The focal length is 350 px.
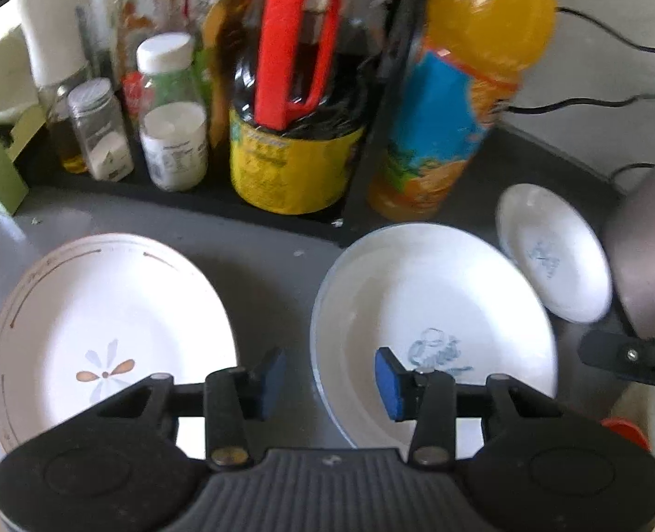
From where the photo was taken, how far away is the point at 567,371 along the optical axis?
0.912ft

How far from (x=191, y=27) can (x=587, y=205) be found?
55.9 cm

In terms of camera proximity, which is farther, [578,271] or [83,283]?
[578,271]

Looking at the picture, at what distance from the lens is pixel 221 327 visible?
0.208m

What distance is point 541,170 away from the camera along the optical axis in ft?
1.333

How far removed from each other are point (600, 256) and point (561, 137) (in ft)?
0.578

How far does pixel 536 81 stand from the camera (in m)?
0.319

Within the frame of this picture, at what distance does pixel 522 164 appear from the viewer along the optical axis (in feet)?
1.330

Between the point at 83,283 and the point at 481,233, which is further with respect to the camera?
the point at 481,233

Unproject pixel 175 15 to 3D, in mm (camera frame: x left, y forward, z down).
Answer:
(119, 197, -197)

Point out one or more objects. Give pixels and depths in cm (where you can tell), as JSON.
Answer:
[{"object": "orange juice bottle", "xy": [456, 93], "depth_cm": 19.3}, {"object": "flower-patterned plate", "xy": [103, 330], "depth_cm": 21.5}, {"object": "red bowl", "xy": [623, 432]}]

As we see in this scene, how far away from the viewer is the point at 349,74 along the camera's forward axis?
0.629 feet

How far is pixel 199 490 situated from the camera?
1.88 inches

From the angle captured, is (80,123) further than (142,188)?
No

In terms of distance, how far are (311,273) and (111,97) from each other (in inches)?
9.00

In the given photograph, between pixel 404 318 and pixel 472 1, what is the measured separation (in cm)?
23.5

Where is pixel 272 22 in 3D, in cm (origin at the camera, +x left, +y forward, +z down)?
(2.8, 14.5, -12.7)

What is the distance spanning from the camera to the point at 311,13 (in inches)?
6.12
